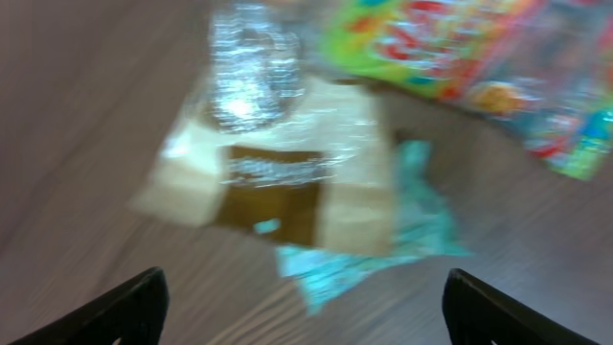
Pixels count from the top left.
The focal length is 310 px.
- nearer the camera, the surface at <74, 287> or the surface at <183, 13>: The surface at <183, 13>
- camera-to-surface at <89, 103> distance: 265 millimetres
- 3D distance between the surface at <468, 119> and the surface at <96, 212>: 318 millimetres
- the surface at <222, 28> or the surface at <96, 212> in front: The surface at <222, 28>
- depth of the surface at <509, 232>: 218 millimetres
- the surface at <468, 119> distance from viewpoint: 213 millimetres
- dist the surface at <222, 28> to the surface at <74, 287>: 281 millimetres
